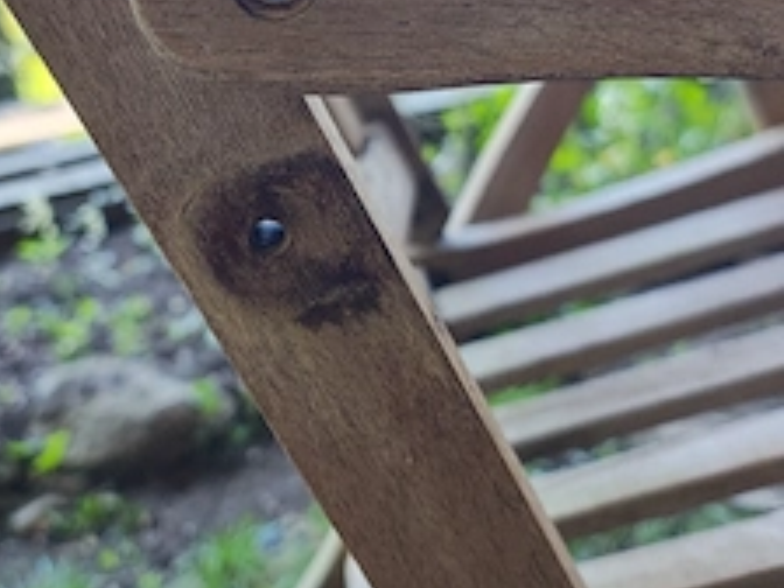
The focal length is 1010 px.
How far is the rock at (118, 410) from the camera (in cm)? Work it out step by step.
Opposite edges: (33, 417), (230, 417)
Actual size ~ 22.6 cm
Size in the image = 230 - 33 = 197 px
Distance = focal length * actual size / size in the image = 1010 * 22.6 / 197 = 115.9 cm
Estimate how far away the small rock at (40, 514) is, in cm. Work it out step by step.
Opposite edges: (8, 529), (66, 499)
Actual size ~ 6.6 cm
Size in the image = sqrt((66 - 8)**2 + (529 - 499)**2) = 65 px
Distance = focal length * actual size / size in the image = 1010 * 6.6 / 65 = 102.6 cm
